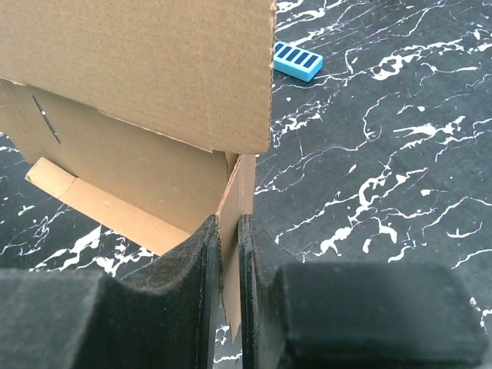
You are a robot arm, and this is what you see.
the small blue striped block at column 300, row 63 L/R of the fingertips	Right.
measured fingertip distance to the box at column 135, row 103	3 inches.
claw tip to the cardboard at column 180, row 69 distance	3 inches.
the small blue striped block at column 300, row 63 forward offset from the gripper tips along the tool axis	9 inches.
